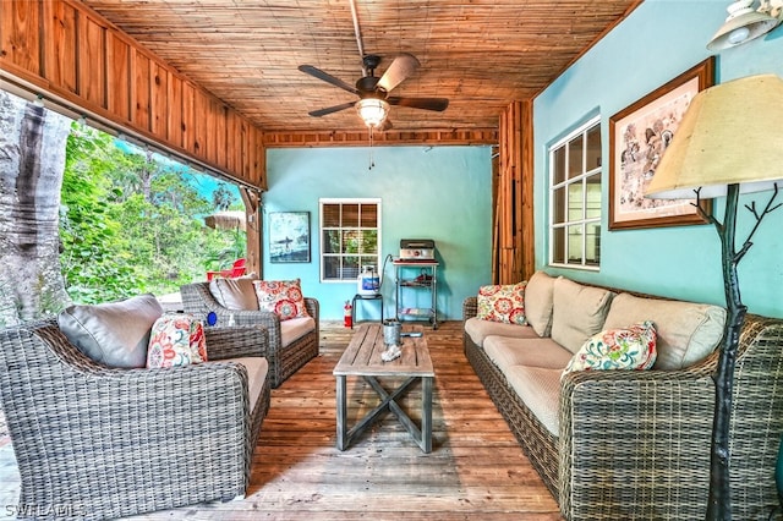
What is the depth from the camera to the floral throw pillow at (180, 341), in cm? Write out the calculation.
Opposite edges: (147, 346), (207, 346)
Real size parallel to the image plane ~ 30.0 cm
Size in pixels = 207 - 147 = 60 px
Focal length ~ 350 px
Distance from the camera = focal length * real size / size in pixels = 350 * 30.0 / 60 = 175.0 cm
